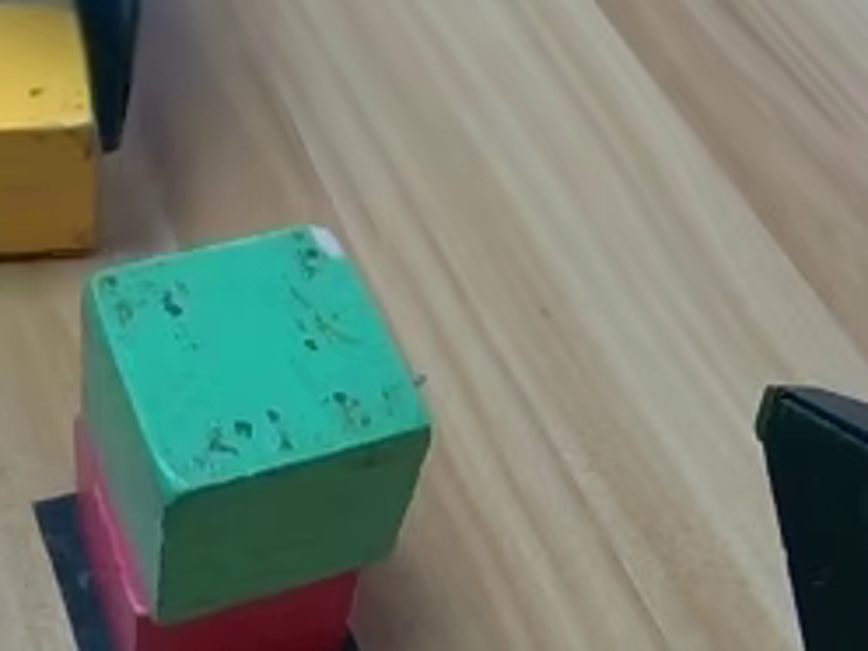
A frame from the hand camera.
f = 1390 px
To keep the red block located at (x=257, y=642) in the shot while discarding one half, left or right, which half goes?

right

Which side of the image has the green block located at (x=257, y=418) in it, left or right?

left

